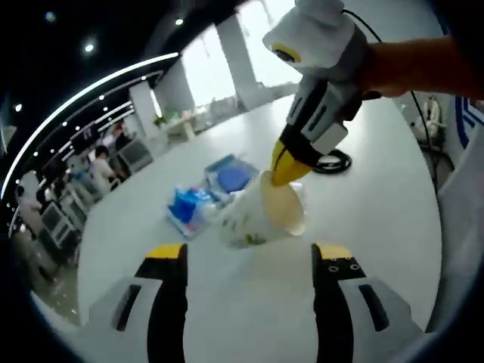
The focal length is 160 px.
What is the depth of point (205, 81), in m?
3.35
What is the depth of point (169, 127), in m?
2.95
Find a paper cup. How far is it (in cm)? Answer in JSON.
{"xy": [266, 213], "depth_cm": 13.0}
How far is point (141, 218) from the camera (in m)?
0.38
